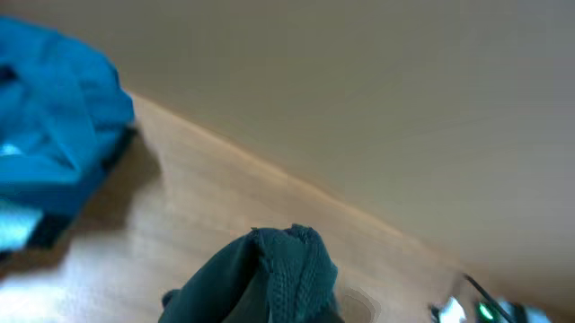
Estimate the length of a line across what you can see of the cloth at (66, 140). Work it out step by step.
Physical size ≈ 24.8 cm
Edge pixels: (66, 38), (66, 224)
Size in pixels = 224 − 38 = 186 px
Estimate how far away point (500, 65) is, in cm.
35.7
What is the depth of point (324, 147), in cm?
54.5
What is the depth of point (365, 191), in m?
0.605
